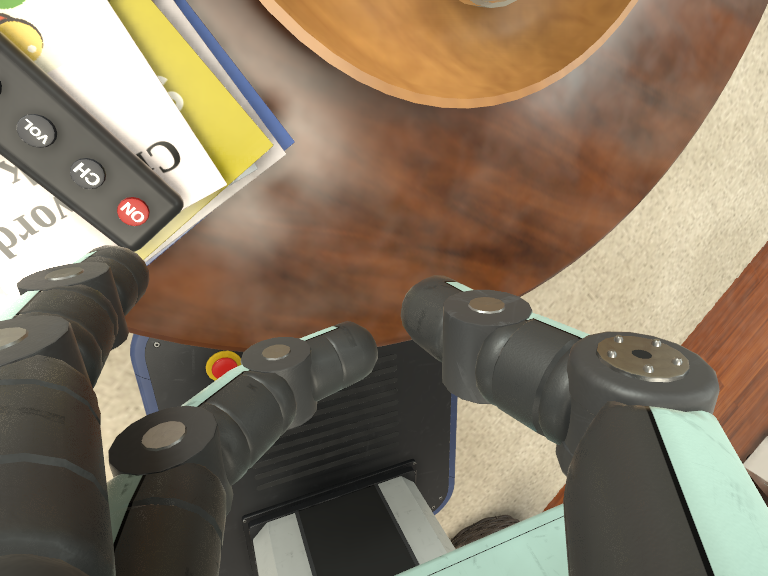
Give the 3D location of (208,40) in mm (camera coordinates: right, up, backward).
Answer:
(-108, 152, -277)

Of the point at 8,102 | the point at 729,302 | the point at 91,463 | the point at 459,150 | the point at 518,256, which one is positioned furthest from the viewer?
the point at 729,302

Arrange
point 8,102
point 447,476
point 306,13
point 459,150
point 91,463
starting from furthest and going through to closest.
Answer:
point 447,476 → point 459,150 → point 306,13 → point 8,102 → point 91,463

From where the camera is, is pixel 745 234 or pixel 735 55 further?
pixel 745 234

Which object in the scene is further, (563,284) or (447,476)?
(563,284)

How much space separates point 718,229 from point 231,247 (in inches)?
59.84

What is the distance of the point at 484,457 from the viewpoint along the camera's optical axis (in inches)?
50.91

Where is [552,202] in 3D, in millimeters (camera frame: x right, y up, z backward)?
(162, 82, -434)

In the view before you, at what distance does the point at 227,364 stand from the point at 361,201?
359 millimetres

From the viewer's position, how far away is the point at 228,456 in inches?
4.27

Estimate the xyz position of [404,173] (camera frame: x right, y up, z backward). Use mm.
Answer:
(17, 93, -365)

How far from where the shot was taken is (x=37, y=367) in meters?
0.076

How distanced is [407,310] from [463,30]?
0.279 metres

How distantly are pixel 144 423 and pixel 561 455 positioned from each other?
0.320ft

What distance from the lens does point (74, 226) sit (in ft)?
0.864

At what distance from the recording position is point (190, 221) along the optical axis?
0.304m

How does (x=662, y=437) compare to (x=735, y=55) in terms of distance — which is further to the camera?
(x=735, y=55)

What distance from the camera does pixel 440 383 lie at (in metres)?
0.782

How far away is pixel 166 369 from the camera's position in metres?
0.588

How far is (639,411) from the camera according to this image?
0.078 meters

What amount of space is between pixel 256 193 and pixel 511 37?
225 millimetres

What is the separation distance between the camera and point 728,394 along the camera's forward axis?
5.639 feet

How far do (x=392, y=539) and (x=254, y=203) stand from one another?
57.2 cm
